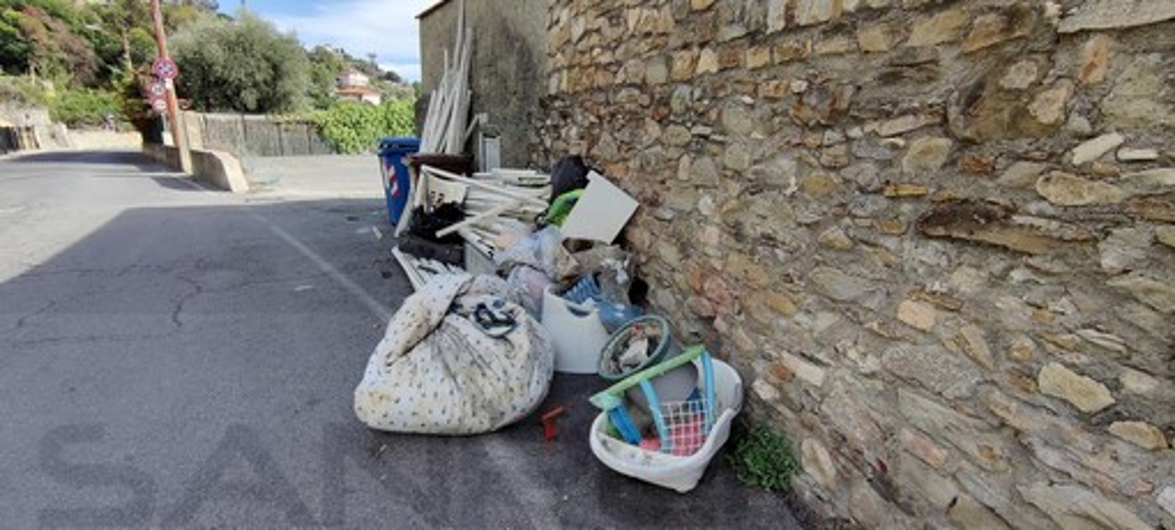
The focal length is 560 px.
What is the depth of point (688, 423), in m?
2.221
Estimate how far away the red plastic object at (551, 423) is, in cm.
264.8
